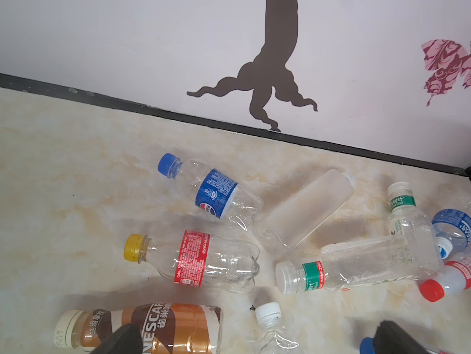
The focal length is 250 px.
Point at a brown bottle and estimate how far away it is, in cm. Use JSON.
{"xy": [173, 335], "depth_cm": 24.4}
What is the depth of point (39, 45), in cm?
37.7
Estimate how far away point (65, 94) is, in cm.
42.1
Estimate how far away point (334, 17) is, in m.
0.374
